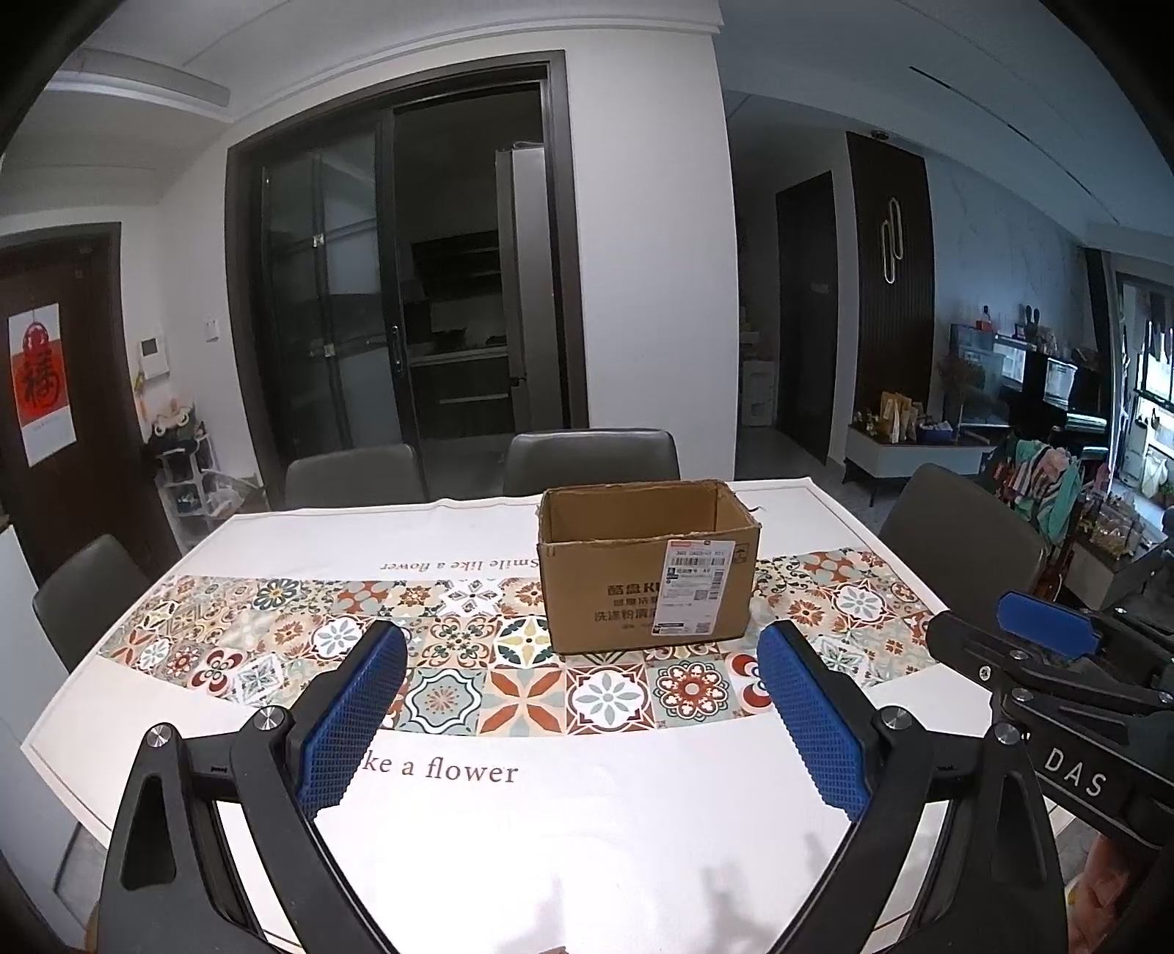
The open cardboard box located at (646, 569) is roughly 23 cm across.
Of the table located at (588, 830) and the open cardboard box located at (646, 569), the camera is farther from the open cardboard box.
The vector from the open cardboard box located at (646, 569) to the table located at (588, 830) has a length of 26 cm.
